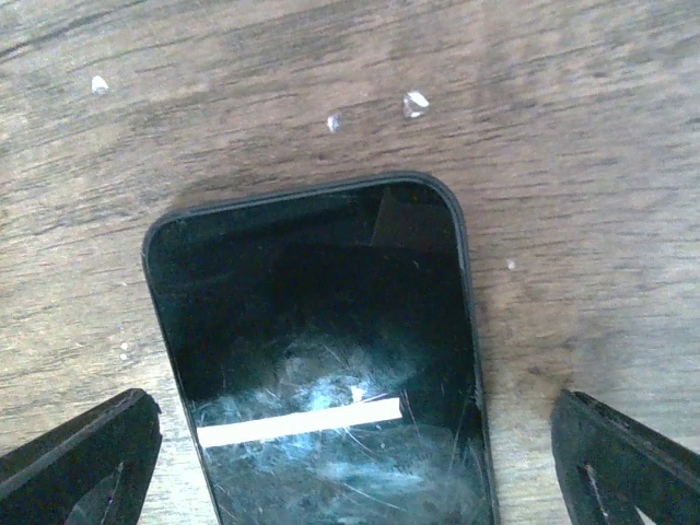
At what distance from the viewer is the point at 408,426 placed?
9.7 cm

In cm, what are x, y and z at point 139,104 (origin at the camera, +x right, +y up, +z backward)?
(-4.6, 3.5, -9.4)

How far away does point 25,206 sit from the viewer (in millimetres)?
106

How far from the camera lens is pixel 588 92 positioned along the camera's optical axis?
7.9cm

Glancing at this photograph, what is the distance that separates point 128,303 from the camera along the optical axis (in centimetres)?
10.9

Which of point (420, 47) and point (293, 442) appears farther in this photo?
point (293, 442)

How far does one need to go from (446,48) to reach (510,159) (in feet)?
0.08

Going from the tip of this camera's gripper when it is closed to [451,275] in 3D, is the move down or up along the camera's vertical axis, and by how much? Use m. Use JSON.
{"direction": "up", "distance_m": 0.032}

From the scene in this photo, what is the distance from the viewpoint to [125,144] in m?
0.10

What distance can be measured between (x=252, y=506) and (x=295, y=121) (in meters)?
0.10

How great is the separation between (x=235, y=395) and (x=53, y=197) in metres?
0.07

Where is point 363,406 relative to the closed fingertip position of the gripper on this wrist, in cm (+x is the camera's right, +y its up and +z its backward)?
(0.2, 0.2, -0.2)

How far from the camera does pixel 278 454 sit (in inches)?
4.11

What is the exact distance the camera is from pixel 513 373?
97 mm

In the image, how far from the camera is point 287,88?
3.46 inches

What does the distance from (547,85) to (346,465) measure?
9.3cm

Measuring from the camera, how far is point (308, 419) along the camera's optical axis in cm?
10.0

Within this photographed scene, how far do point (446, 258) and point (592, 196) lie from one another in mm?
31

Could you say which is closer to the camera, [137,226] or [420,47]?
[420,47]

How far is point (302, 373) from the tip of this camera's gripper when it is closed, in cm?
1.5

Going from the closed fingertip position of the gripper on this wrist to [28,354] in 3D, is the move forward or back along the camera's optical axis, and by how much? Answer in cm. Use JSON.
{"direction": "forward", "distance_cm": 2.4}

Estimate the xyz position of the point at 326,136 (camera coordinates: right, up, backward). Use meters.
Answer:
(-0.004, 0.026, -0.089)

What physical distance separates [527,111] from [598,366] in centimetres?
5.7

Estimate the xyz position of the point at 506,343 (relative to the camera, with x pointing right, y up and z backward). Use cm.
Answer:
(3.6, -1.8, -9.5)
